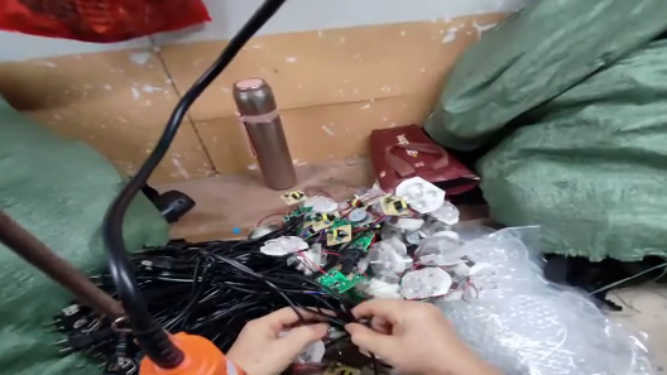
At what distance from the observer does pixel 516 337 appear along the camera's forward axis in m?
0.401

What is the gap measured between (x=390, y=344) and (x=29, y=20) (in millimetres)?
633

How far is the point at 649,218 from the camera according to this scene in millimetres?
467

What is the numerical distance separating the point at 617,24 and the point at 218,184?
727mm

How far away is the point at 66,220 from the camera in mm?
488

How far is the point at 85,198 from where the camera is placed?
0.524 meters

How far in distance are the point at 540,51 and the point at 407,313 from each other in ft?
1.632

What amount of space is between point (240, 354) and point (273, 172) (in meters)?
0.543

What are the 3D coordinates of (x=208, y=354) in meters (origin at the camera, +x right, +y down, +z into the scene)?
(-0.055, 0.097, 0.161)

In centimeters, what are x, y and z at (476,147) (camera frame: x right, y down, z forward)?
(25.2, -8.8, 73.0)

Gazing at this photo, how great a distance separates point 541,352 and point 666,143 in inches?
14.55

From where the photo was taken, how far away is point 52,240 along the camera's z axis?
46.2 cm

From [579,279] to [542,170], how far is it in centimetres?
22.1

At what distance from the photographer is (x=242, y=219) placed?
2.573 ft

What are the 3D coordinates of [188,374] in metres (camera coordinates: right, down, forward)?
(-0.062, 0.105, 0.155)

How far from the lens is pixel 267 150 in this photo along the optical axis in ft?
2.528

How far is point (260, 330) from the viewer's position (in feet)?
1.183

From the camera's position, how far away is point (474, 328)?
41.4cm
